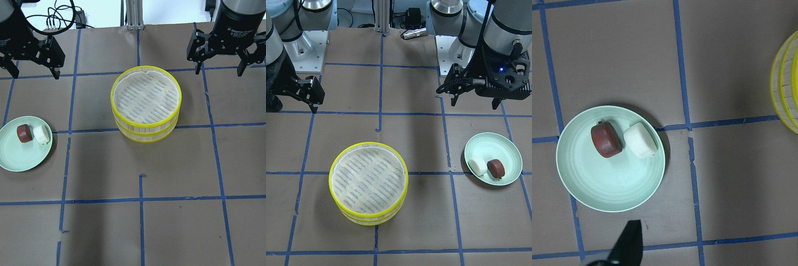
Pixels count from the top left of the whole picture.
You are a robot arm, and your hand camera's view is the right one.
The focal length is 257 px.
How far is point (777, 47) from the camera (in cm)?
46.6
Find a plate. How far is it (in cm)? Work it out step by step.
Location: (614, 188)
Edges: (571, 120), (649, 198)
Size in pixels = √((649 − 571)² + (198 − 120)²) = 110 px
Real size ≈ 19.8 cm
Depth = focal length × real size ÷ size in pixels = 257 × 19.8 ÷ 110 = 46.3 cm
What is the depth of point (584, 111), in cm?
45.3
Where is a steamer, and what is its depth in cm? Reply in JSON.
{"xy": [785, 99], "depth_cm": 39.6}
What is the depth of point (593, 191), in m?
0.493
